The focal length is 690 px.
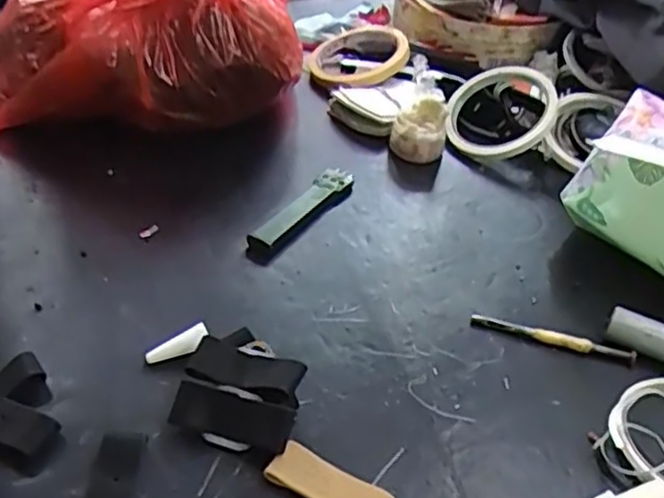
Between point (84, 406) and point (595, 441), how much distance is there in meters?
0.259

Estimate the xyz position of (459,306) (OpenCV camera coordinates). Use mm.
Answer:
(79, 36, 426)

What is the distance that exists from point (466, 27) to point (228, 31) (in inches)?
9.53

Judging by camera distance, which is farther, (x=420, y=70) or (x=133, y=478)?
(x=420, y=70)

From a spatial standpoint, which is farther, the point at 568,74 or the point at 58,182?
the point at 568,74

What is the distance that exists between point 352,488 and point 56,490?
132mm

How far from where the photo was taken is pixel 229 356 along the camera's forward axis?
1.197 feet

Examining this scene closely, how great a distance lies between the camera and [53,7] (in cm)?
51.1

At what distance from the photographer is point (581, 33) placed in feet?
2.004

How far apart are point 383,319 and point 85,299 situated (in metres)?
0.176

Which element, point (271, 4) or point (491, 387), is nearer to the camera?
point (491, 387)

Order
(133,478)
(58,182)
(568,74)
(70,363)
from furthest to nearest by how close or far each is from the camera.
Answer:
(568,74) → (58,182) → (70,363) → (133,478)

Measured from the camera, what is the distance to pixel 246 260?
45.2cm

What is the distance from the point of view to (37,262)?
43.4 centimetres

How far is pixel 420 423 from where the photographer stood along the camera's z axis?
1.172 feet

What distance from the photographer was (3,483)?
31.9cm

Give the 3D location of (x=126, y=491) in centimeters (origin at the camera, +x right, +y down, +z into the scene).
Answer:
(-9.2, 10.8, 31.3)

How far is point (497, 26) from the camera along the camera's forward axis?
63.7 centimetres

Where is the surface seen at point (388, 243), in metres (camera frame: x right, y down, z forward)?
(0.039, -0.004, 0.472)

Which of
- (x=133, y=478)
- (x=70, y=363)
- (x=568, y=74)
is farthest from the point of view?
(x=568, y=74)

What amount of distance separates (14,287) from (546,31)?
0.493m

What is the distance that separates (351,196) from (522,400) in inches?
7.91

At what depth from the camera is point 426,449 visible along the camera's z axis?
345 millimetres
